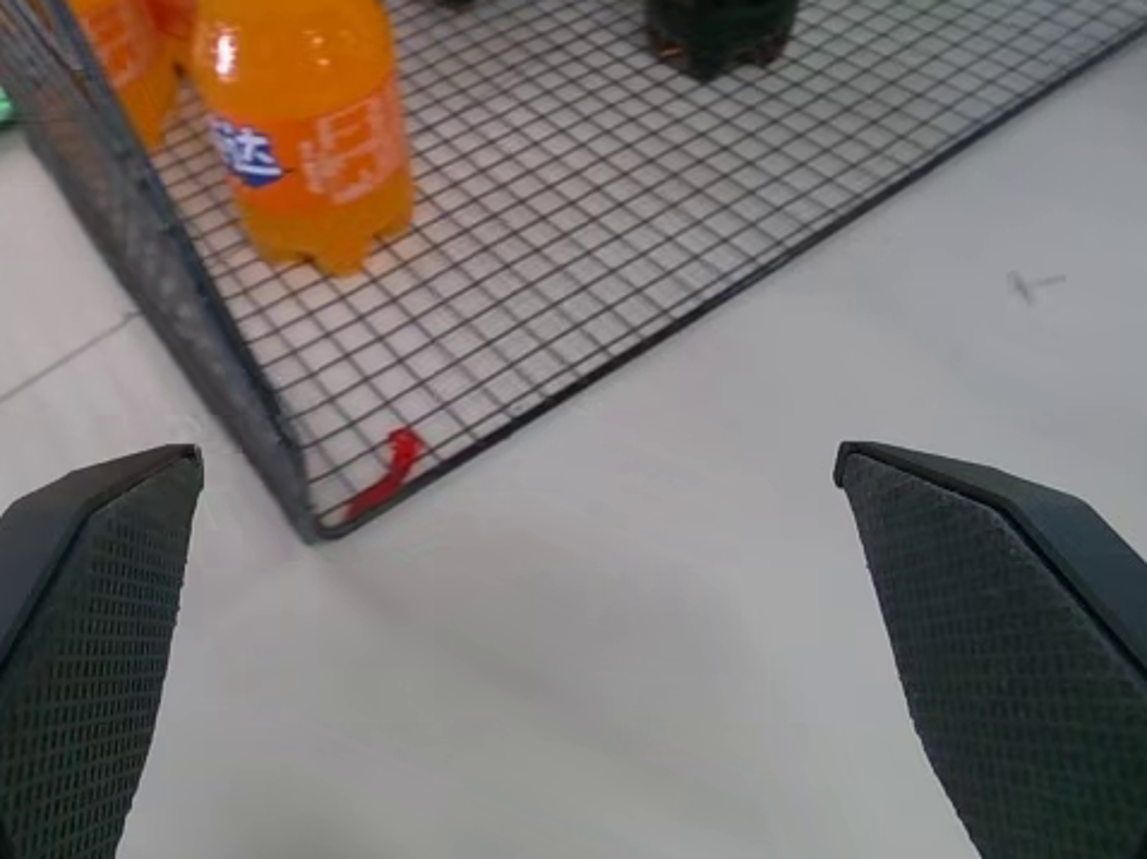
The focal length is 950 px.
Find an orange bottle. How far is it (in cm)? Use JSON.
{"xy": [303, 41], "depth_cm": 26.4}
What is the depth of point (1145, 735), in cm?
6.0
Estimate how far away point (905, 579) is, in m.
0.092
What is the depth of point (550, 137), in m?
0.364
